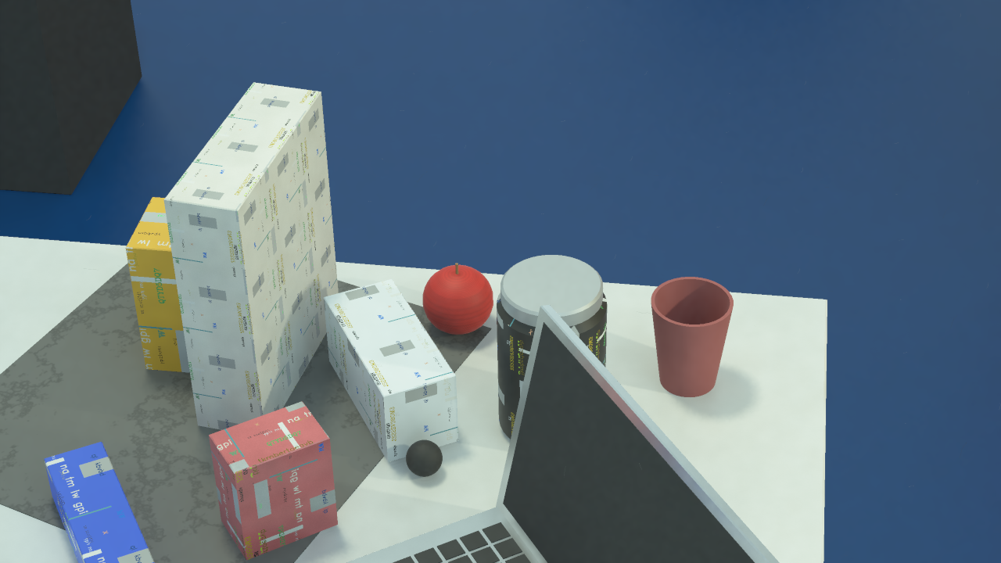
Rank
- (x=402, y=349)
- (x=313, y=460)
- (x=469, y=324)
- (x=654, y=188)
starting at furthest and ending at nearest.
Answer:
(x=654, y=188)
(x=469, y=324)
(x=402, y=349)
(x=313, y=460)

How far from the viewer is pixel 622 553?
1265 mm

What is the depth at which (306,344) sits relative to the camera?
61.62 inches

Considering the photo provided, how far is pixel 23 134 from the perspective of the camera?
280.9 centimetres

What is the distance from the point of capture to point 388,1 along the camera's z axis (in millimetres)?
3358

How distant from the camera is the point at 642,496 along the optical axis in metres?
1.236

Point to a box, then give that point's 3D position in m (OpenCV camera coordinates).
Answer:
(391, 368), at (-0.086, 0.069, 1.463)

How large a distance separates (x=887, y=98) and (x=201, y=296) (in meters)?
1.876

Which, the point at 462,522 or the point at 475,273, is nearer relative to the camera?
the point at 462,522

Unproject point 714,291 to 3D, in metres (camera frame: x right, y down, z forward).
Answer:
(0.177, 0.008, 1.529)

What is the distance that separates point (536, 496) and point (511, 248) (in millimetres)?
1390

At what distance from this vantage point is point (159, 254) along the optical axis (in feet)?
4.920

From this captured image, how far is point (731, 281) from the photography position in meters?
2.663

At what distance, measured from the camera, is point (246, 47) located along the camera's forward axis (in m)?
3.231

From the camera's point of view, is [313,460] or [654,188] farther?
[654,188]

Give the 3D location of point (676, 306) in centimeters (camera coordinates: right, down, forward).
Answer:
(14.7, 2.1, 154.4)

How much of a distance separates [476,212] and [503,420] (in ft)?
4.401

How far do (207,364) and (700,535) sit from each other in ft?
1.555
